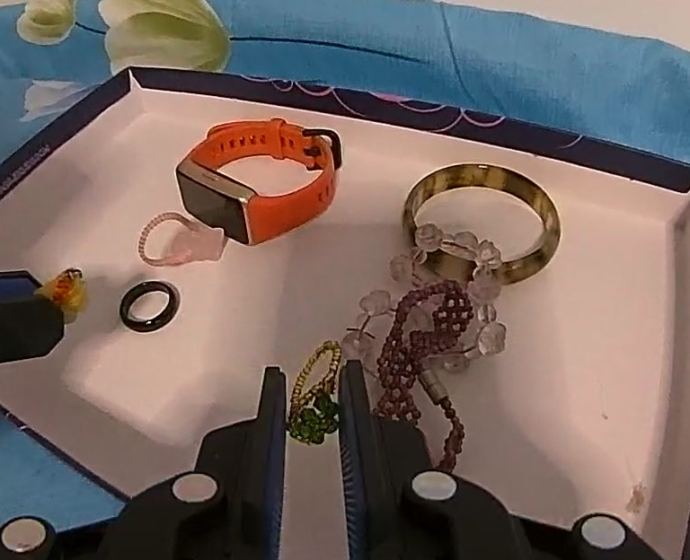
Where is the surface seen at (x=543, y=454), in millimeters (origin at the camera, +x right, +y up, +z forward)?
(59, -52, 150)

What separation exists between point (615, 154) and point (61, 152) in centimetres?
26.3

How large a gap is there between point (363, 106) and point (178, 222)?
0.10 meters

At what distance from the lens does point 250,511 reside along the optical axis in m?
0.08

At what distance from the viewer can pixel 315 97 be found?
24.5cm

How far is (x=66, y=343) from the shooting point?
188 millimetres

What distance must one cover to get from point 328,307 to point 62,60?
363 mm

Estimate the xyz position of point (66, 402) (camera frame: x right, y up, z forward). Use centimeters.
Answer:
(-9.6, -4.4, 17.1)

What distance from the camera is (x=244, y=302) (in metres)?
0.20

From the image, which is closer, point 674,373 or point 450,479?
point 450,479

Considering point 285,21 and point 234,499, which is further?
point 285,21

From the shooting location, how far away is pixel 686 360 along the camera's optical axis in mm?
157

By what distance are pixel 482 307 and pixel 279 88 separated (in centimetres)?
14.6

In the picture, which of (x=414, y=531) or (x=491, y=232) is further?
(x=491, y=232)

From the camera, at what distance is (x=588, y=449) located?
0.490 feet

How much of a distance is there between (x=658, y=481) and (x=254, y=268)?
6.25 inches

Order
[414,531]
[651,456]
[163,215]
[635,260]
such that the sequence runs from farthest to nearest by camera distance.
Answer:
[163,215], [635,260], [651,456], [414,531]

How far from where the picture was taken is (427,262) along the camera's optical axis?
0.19 m

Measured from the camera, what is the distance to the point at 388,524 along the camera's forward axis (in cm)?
7.8

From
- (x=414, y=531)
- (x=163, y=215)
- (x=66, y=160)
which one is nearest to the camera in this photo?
(x=414, y=531)

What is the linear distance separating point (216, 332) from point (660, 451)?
0.501 ft

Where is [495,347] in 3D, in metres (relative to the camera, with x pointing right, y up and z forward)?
(0.048, -0.022, 0.172)

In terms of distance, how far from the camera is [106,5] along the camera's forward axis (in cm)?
35.4
